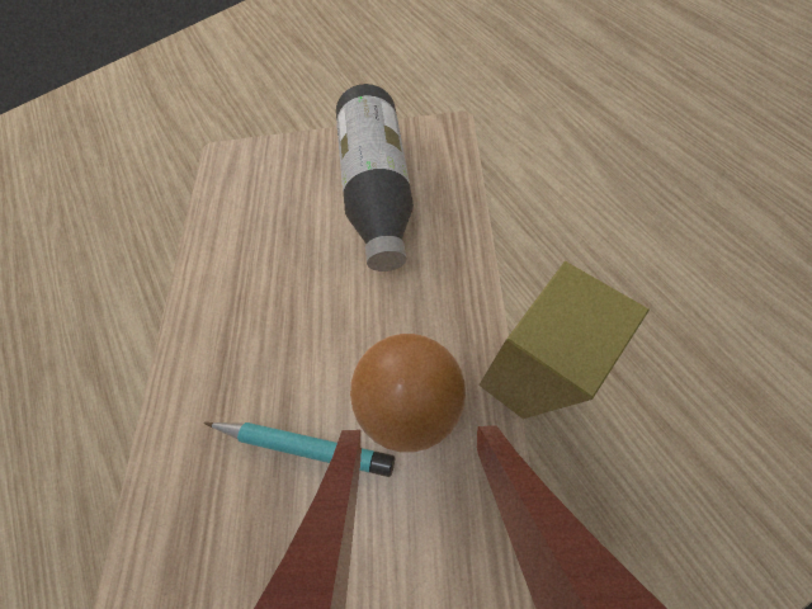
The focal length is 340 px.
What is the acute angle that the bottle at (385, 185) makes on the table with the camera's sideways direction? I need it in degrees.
82
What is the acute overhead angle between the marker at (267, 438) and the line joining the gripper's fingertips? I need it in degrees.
13
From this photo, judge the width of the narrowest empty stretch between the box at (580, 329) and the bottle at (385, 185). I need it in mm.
95
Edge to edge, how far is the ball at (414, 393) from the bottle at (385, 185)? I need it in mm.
62
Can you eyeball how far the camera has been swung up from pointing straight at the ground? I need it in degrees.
22
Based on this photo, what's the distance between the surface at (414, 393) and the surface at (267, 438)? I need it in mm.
121
